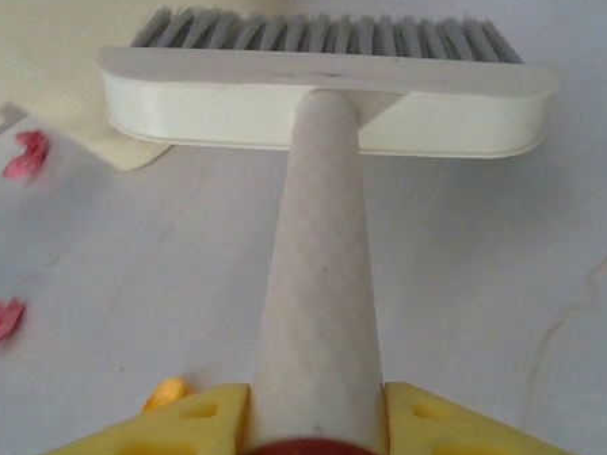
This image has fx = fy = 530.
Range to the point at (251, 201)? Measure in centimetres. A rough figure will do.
33

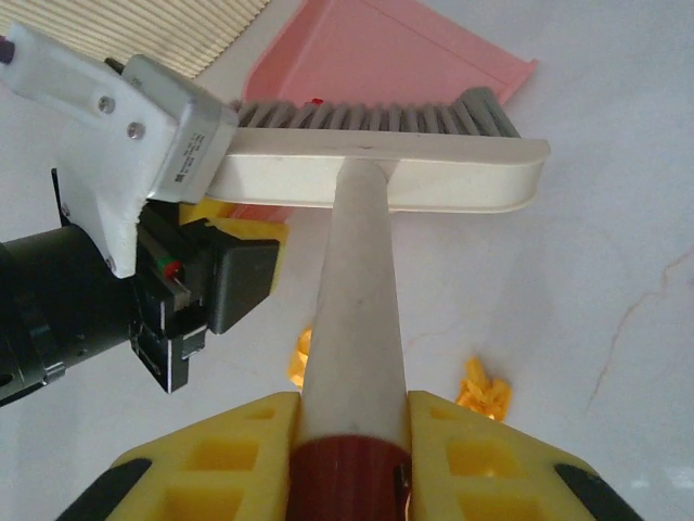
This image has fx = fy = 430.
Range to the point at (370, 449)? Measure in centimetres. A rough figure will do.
7

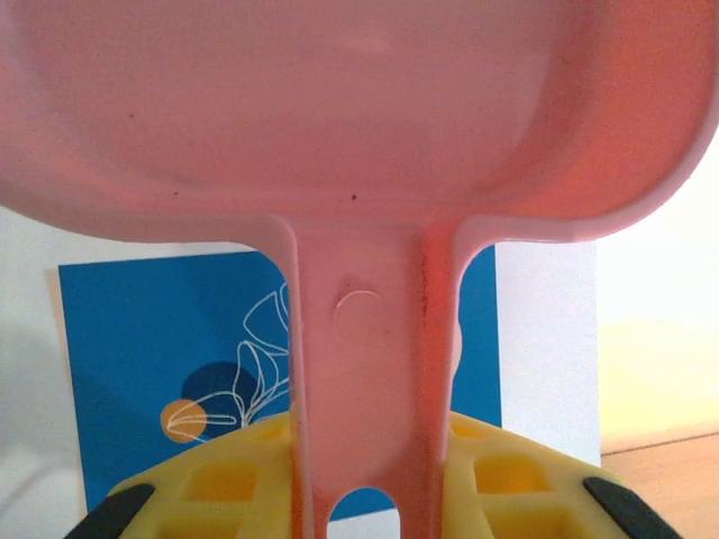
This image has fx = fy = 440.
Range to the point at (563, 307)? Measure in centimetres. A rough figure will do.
73

